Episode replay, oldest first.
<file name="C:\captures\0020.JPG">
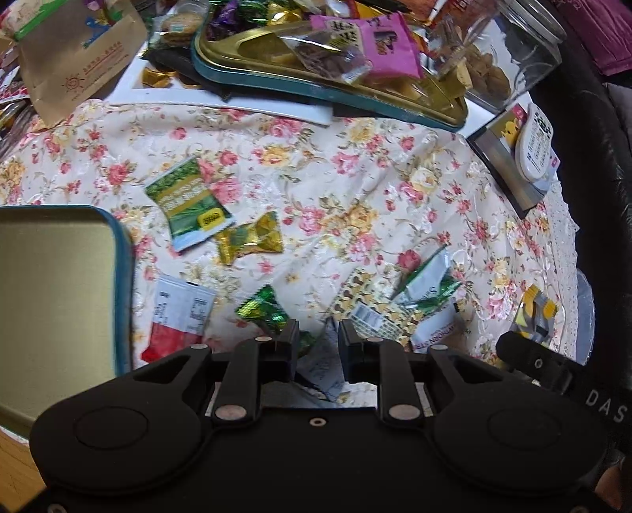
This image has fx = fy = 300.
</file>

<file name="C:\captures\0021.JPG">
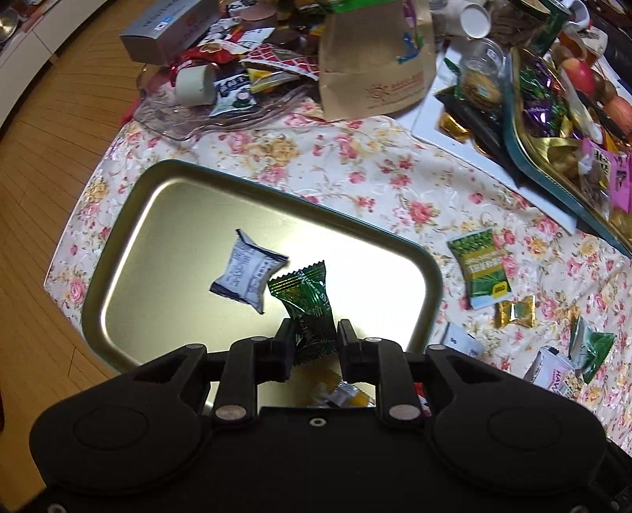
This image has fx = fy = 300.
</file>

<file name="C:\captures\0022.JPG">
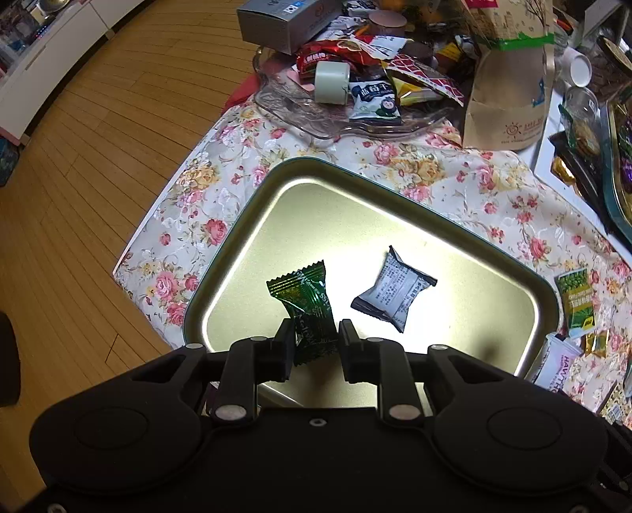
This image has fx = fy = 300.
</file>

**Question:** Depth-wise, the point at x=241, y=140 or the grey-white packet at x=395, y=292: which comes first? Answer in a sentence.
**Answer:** The grey-white packet at x=395, y=292 is closer.

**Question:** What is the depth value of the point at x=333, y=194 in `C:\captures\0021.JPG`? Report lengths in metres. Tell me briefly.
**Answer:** 0.271 m from the camera.

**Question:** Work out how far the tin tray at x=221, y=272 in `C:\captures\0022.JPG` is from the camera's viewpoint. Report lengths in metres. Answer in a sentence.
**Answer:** The depth is 0.255 m.

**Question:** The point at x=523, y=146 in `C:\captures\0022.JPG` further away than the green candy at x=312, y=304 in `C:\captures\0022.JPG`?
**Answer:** yes

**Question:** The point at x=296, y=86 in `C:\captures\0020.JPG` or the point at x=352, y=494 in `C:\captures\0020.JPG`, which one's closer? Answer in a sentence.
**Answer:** The nearer one is the point at x=352, y=494 in `C:\captures\0020.JPG`.

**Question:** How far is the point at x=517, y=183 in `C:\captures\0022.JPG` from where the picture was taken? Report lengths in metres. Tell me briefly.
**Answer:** 0.235 m from the camera.

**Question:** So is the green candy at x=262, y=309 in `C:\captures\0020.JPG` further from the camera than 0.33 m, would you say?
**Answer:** no

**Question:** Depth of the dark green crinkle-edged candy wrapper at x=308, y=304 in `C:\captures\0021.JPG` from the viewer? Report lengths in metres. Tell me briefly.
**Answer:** Approximately 0.143 m.

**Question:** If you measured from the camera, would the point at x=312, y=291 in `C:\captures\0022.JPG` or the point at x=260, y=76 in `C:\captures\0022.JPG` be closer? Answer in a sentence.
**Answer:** The point at x=312, y=291 in `C:\captures\0022.JPG` is closer to the camera.

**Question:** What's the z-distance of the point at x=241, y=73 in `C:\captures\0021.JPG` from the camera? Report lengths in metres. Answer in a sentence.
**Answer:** The depth is 0.269 m.

